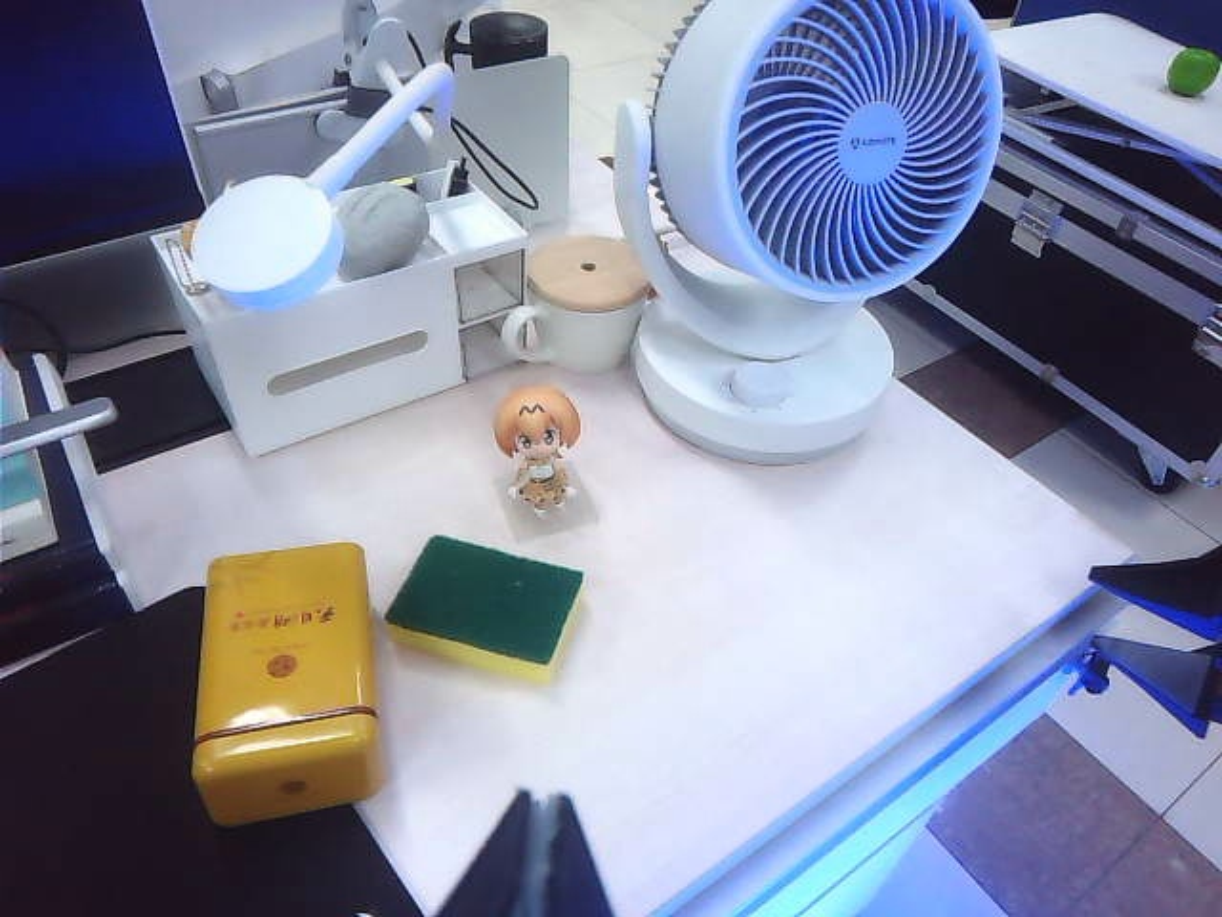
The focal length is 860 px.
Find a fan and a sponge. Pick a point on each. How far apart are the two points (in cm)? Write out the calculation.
Fan: at (816, 142), depth ≈ 51.3 cm
Sponge: at (489, 610), depth ≈ 52.0 cm
Gap in the image plane ≈ 33.9 cm
Depth gap = 52.0 − 51.3 = 0.7 cm
Straight-line distance = √(gap in the image plane² + depth gap²) = √(33.9² + 0.7²) = 33.9 cm
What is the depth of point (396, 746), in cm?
48.7
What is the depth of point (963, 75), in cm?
52.5
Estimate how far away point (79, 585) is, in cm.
51.4
